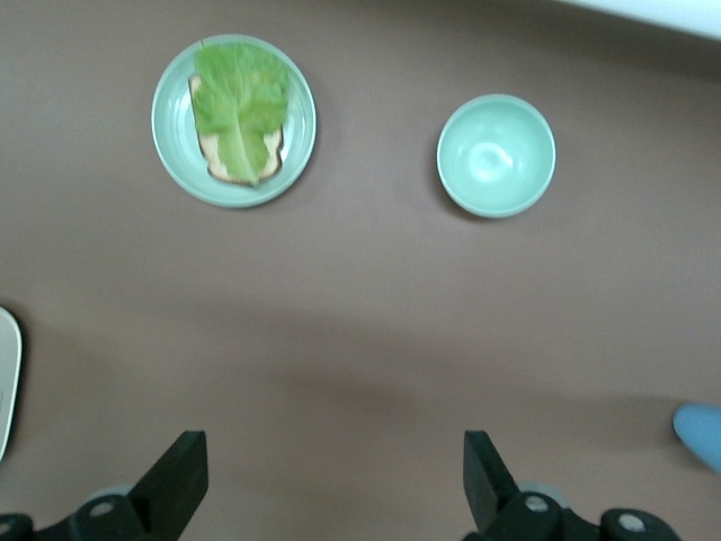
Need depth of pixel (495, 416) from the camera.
0.575m

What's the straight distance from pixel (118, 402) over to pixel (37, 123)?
0.376m

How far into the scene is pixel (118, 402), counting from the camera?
0.581m

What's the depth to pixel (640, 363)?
0.566m

